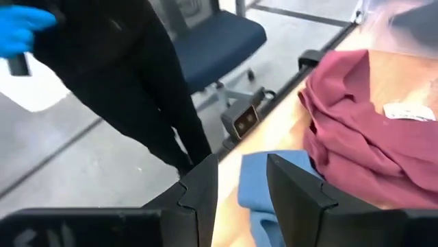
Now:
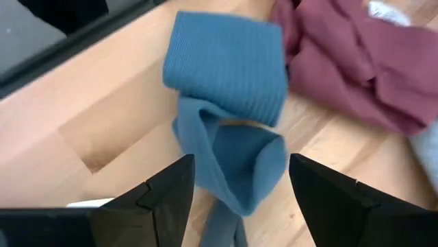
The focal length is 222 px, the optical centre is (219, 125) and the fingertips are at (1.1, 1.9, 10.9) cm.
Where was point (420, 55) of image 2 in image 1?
out of view
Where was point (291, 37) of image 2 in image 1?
[320, 154]
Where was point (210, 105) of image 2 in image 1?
[269, 215]
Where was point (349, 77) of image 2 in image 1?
[379, 173]
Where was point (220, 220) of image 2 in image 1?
out of view
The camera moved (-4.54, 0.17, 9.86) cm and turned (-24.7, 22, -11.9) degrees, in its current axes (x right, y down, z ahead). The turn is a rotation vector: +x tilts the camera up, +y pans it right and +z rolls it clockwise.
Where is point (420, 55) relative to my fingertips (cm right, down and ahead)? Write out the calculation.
In image 1: out of view, so can't triangulate
Depth by eye ≈ 18.9 cm
Right of the camera ≈ 17.4 cm
Down from the camera ≈ -6.0 cm
From the fingertips = (right, down, depth) - fingertips = (17.4, -6.0, 18.9) - (1.1, 1.9, 10.9) = (16.3, -7.9, 8.0) cm
Between the fingers? no
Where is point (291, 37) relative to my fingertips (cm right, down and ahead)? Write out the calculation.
In image 1: (320, 154)
Lens distortion: small
Without the rotation = (320, 154) rotated by (24.7, -22, 11.9) degrees = (231, 68)
Disparity in x = 231 - 291 = -60 px
Pixels from centre = 231 - 219 = 12 px
Depth = (focal length · move right - pixels from centre · move ahead) / disparity = (222 · (-4.54) - 12 · 9.86) / (-60) = (-1007.88 - 118.32) / (-60) = -1126.2 / (-60) = 18.8 cm
Right of the camera = (x - centre x) · depth / focal length = (291 - 219) · 18.8 / 222 = 6.1 cm
Down from the camera = (y - centre y) · depth / focal length = (37 - 125) · 18.8 / 222 = -7.5 cm
From the fingertips = (right, down, depth) - fingertips = (6.1, -7.5, 18.8) - (1.1, 1.9, 10.9) = (5.0, -9.4, 7.9) cm
Between the fingers? no
